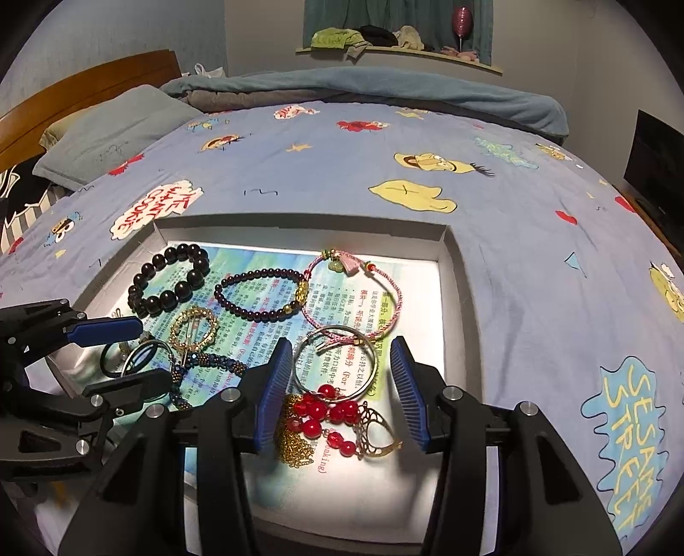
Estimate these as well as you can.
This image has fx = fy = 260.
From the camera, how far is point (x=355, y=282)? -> 18.7 cm
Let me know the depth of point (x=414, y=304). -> 16.9 cm
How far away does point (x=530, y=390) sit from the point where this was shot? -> 11.6 cm
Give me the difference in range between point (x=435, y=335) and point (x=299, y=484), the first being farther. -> 5.6 cm
